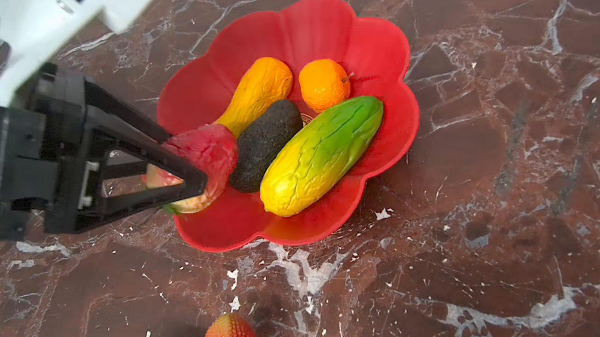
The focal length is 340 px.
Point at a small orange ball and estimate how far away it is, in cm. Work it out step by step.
Pixel: (325, 82)
Endpoints: (301, 94), (346, 72)
Size in pixels = sqrt((346 - 301)^2 + (94 - 72)^2) = 50 px
Actual size ≈ 4.5 cm
Distance = focal length * actual size / size in pixels = 340 * 4.5 / 50 = 30.6 cm
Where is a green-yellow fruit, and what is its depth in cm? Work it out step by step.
Pixel: (332, 141)
Endpoints: (266, 210), (374, 97)
Size in pixels = sqrt((374 - 266)^2 + (210 - 97)^2) = 156 px
Actual size ≈ 12.5 cm
Distance = focal length * actual size / size in pixels = 340 * 12.5 / 156 = 27.2 cm
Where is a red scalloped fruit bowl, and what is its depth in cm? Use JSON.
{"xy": [318, 29], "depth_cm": 35.2}
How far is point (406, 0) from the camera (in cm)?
38.9
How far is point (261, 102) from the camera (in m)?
0.33
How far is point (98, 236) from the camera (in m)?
0.36
